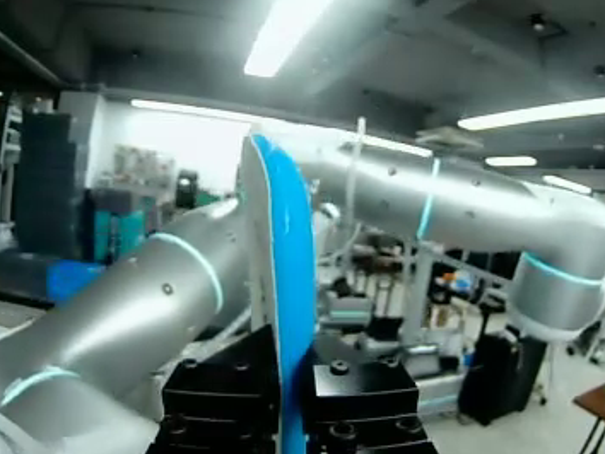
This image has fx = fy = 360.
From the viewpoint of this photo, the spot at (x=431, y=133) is 15.9 feet away.
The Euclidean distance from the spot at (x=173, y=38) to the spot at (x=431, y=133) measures 12.1 feet.
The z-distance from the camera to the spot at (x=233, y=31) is 11.2 feet.
